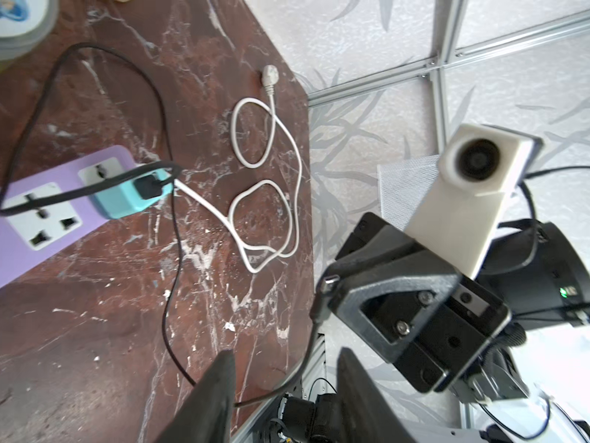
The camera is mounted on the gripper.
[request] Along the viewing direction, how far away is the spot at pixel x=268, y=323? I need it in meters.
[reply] about 0.488 meters
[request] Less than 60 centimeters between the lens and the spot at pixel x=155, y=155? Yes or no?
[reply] yes
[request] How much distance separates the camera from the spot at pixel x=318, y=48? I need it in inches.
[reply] about 25.9 inches
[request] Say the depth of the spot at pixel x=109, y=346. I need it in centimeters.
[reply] about 22.1 centimeters
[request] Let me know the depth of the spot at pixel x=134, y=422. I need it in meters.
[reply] about 0.238 meters
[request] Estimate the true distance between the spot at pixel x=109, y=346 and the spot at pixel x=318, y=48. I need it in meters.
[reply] about 0.729 meters
